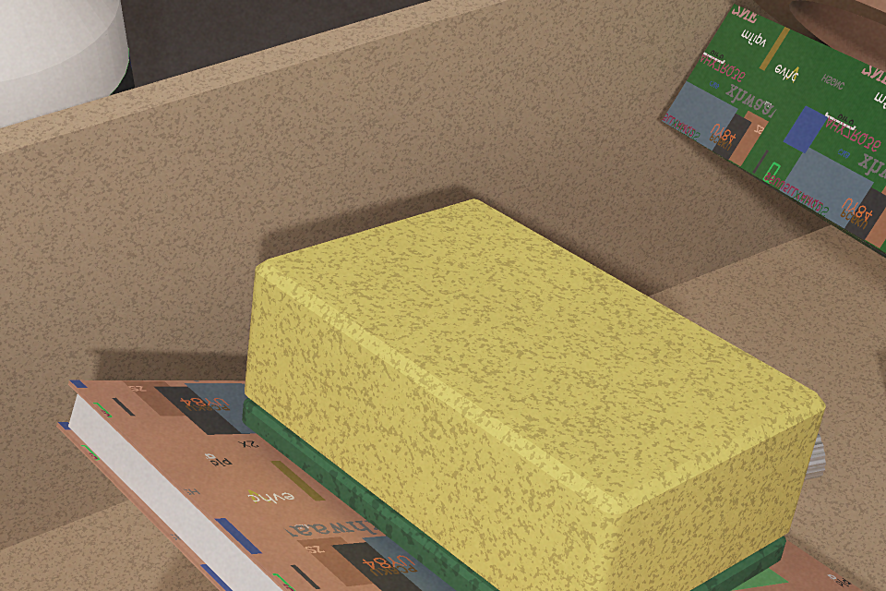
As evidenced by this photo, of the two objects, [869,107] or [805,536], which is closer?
[869,107]

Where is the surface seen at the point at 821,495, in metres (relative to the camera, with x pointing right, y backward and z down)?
(0.099, -0.423, 0.052)

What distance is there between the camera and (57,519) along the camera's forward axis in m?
0.415

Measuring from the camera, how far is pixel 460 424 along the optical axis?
0.944 ft

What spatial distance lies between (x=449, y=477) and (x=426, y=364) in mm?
21

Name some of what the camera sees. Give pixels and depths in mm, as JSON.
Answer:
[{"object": "sponge", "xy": [523, 411], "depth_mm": 287}]

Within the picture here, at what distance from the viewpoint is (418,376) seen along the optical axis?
0.294m

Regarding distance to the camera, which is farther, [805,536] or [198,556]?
[805,536]

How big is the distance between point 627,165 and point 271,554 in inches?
7.44

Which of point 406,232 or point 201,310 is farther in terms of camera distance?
point 201,310

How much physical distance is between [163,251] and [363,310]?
0.087 metres

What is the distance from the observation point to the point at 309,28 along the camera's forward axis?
600mm

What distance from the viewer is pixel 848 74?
1.255ft

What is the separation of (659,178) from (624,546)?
7.76 inches

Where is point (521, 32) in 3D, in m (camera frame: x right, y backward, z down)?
(0.019, -0.394, -0.064)

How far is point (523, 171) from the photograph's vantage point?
42.4cm

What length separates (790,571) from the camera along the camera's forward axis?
1.205 ft

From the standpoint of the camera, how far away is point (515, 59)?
399 mm
